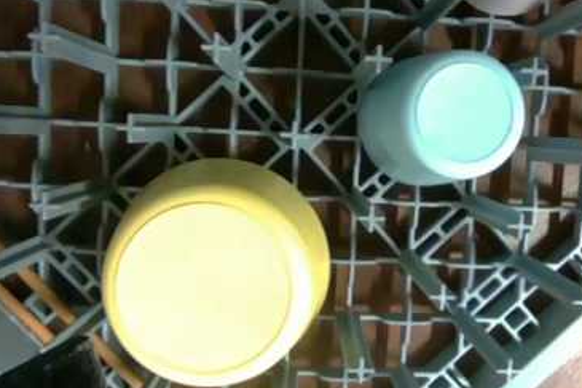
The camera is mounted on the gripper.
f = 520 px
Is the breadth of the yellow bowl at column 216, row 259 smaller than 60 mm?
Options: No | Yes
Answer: No
